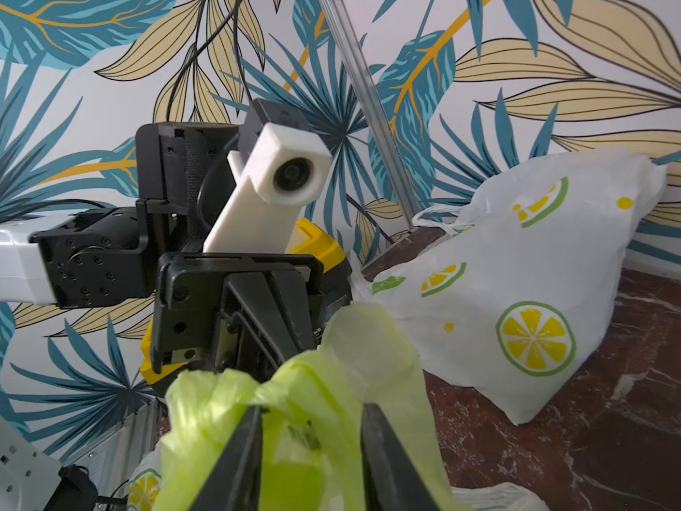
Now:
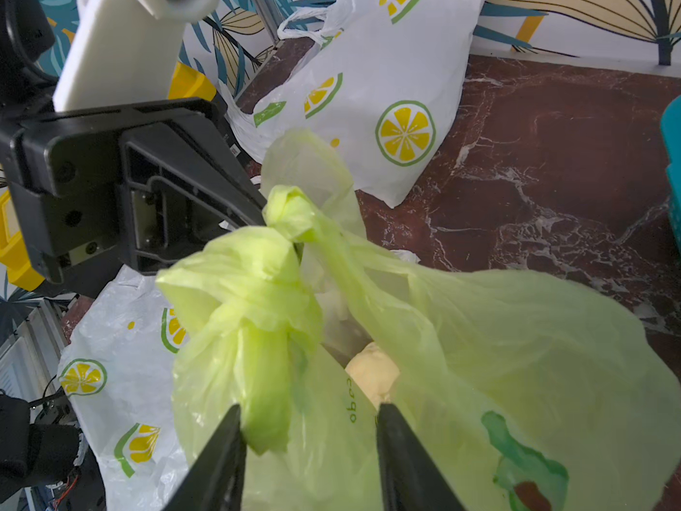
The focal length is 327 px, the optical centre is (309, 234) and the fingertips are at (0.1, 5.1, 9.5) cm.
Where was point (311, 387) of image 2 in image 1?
out of view
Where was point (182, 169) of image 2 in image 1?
[255, 312]
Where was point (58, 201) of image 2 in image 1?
[171, 313]
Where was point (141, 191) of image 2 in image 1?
[227, 320]
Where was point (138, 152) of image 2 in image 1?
[232, 290]
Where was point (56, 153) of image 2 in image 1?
[179, 280]
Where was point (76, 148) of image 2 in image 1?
[194, 279]
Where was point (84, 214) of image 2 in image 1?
[188, 327]
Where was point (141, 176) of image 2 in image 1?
[232, 309]
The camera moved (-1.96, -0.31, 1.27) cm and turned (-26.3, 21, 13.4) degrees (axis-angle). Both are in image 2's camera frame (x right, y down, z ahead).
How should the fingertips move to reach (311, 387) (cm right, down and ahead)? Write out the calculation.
Match in image 1: out of view, so can't triangulate
Depth ≈ 10.9 cm
Right of the camera ≈ 0.1 cm
Down from the camera ≈ 4.8 cm
From the fingertips = (right, down, depth) - fingertips = (0.1, 4.8, 10.9) - (0.1, 5.1, 9.5) = (0.0, -0.3, 1.4) cm
Would the fingertips close on that exact spot? maybe
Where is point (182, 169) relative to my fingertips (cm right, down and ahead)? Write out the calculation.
Match in image 1: (255, 312)
Lens distortion: small, but non-square pixels can throw off triangulation
Depth ≈ 12.9 cm
Right of the camera ≈ -5.0 cm
Down from the camera ≈ -2.4 cm
From the fingertips = (right, down, depth) - fingertips = (-5.0, -2.4, 12.9) - (0.1, 5.1, 9.5) = (-5.1, -7.5, 3.4) cm
Would the fingertips close on that exact spot? no
